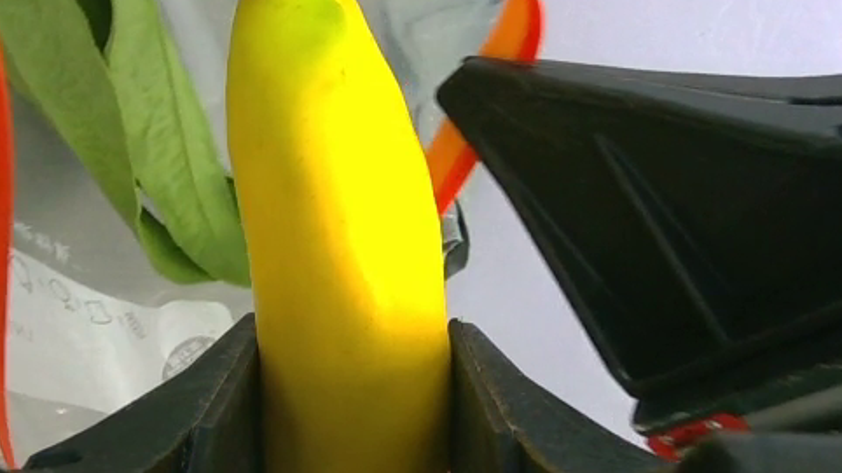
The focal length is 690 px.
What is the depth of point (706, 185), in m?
0.133
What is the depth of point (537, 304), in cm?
70.1
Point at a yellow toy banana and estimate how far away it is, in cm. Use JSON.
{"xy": [341, 227], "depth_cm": 10.5}
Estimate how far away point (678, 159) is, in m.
0.134
